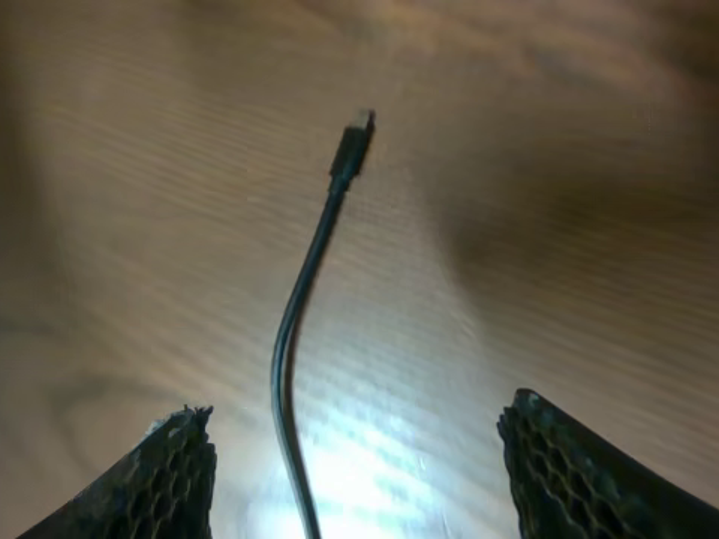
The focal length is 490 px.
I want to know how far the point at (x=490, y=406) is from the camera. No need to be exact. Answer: 0.19 meters
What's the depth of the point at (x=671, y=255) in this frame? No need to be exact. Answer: 0.17 meters
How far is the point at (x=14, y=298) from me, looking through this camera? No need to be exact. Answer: 0.25 meters
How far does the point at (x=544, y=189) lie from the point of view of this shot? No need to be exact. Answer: 0.19 meters
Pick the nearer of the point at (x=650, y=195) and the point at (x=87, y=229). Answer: the point at (x=650, y=195)
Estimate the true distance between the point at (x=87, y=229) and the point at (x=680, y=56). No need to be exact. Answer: 0.26 meters
